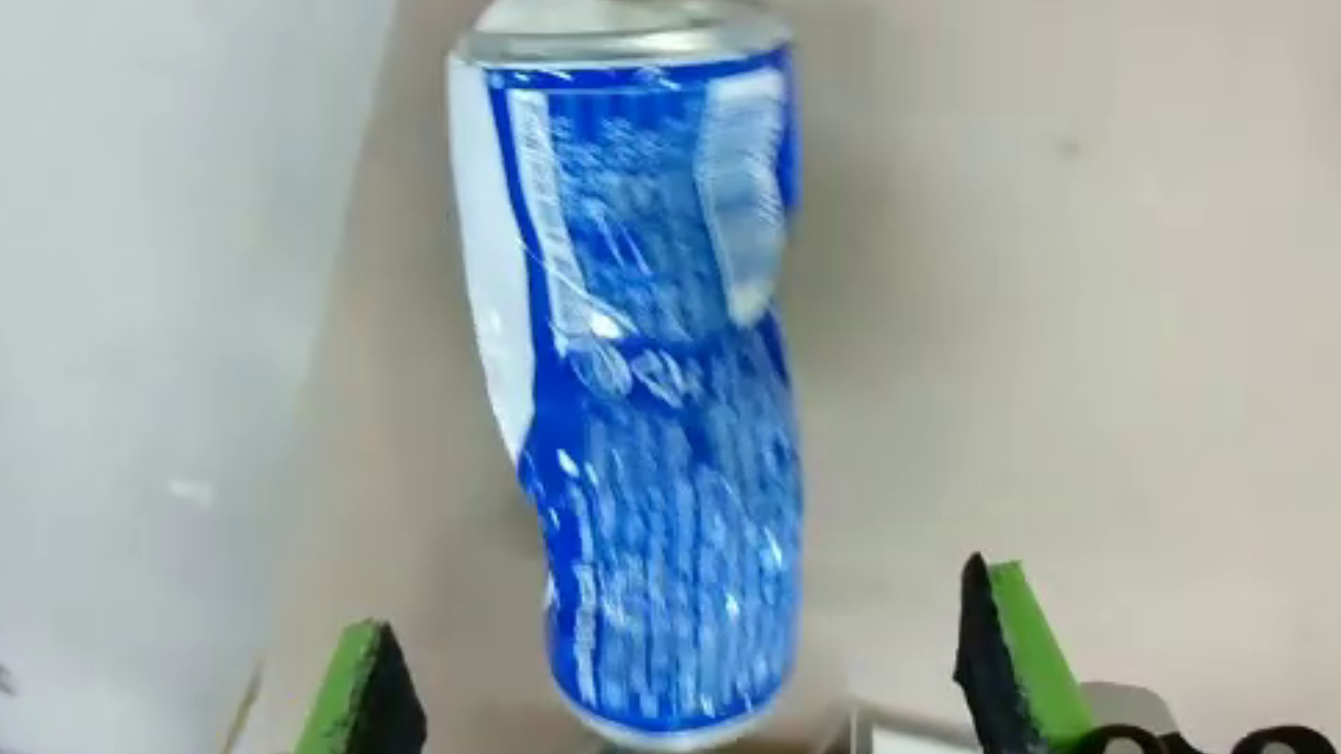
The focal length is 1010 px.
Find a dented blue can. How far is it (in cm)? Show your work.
Pixel: (641, 406)
Endpoints: (477, 348), (781, 346)
Size in pixels = sqrt((781 - 477)^2 + (348 - 346)^2) = 304 px
True size ≈ 4.9 cm
Distance = focal length * true size / size in pixels = 1010 * 4.9 / 304 = 16.3 cm
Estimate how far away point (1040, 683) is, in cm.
10.9
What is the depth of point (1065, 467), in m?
0.22
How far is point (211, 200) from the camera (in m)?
1.10
